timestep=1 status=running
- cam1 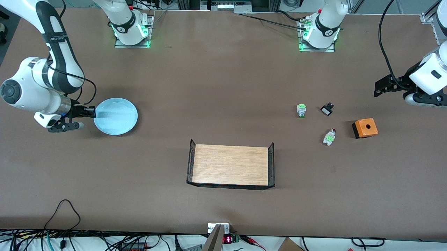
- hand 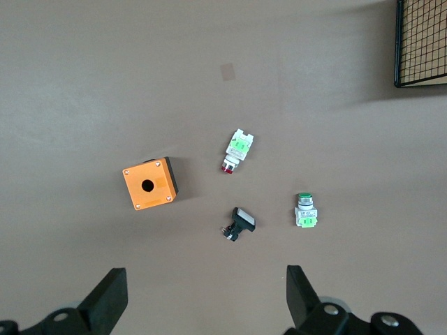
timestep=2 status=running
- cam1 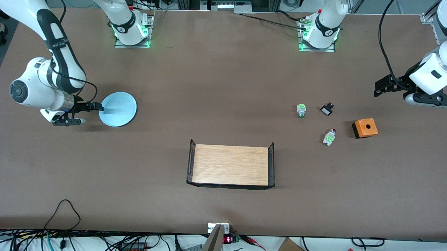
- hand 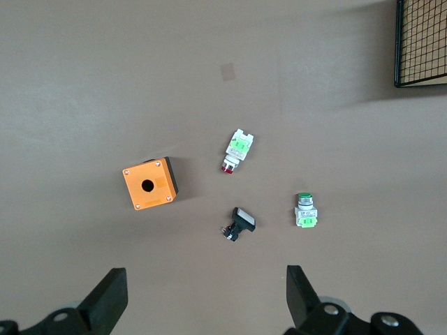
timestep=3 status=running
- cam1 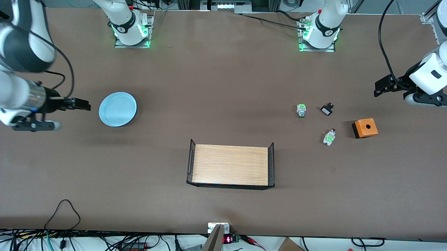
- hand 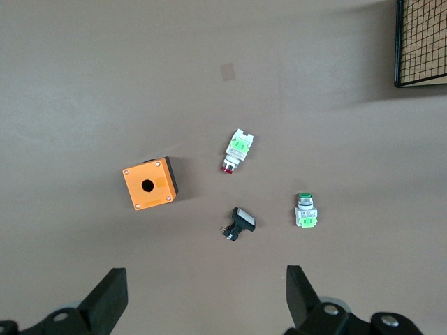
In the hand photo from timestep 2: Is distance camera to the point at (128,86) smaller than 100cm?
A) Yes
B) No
A
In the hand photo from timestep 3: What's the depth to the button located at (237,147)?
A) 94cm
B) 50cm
B
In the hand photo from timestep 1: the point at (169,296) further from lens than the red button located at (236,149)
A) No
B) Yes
B
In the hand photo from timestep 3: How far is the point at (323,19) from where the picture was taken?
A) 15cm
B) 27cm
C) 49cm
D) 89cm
C
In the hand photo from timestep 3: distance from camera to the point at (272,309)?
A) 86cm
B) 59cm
B
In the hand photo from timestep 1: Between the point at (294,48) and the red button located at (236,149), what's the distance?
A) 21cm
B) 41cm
A
